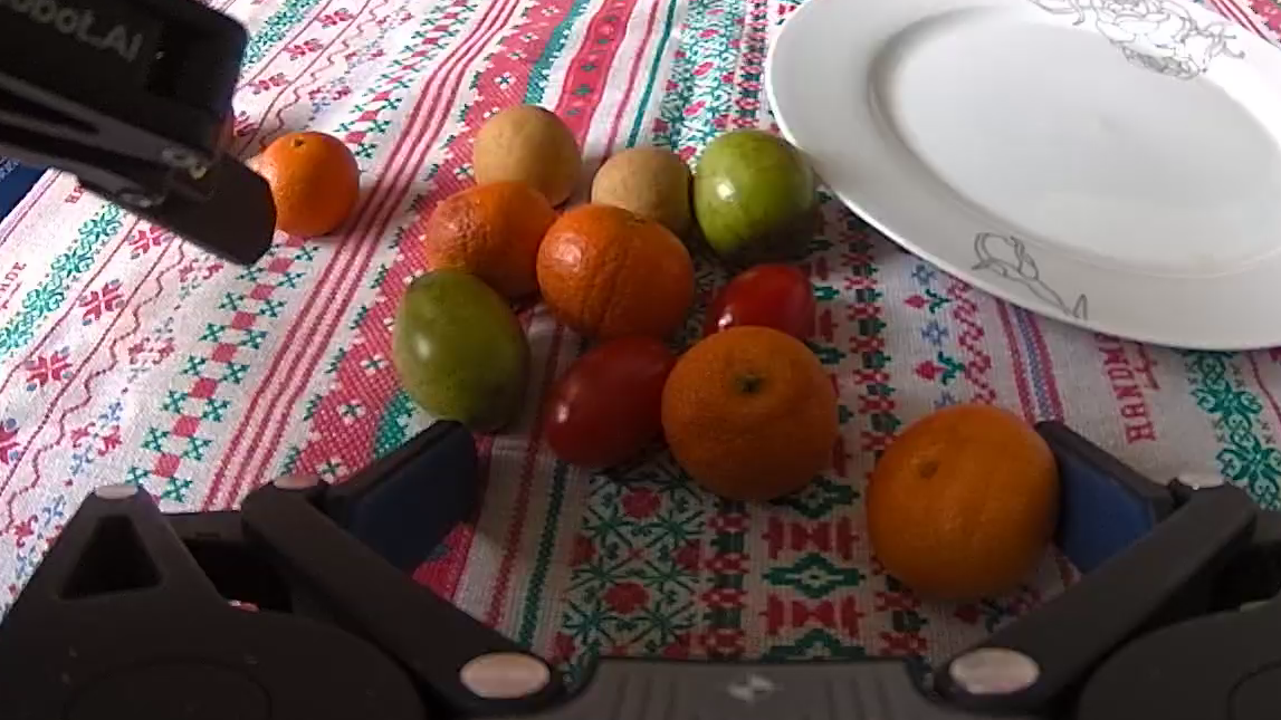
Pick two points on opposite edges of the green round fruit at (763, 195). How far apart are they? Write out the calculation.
True span ≈ 2.9 cm
Endpoints: (693, 207), (817, 186)
Span in pixels = √((817 - 693)² + (207 - 186)²) = 126 px
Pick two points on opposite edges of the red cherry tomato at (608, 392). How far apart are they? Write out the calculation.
True span ≈ 2.6 cm
Endpoints: (594, 469), (619, 338)
Span in pixels = √((619 - 594)² + (469 - 338)²) = 133 px
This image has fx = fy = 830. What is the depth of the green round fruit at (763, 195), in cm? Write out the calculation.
Distance = focal length × true span / span in pixels = 830 × 2.9 / 126 = 19.1 cm
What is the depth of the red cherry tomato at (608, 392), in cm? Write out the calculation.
Distance = focal length × true span / span in pixels = 830 × 2.6 / 133 = 16.2 cm
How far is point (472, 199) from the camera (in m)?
0.178
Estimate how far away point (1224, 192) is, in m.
0.217
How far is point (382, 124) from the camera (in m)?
0.244
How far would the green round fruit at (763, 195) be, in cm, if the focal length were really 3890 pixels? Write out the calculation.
Distance = focal length × true span / span in pixels = 3890 × 2.9 / 126 = 89.5 cm
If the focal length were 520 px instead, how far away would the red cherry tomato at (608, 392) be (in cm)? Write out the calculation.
Distance = focal length × true span / span in pixels = 520 × 2.6 / 133 = 10.2 cm
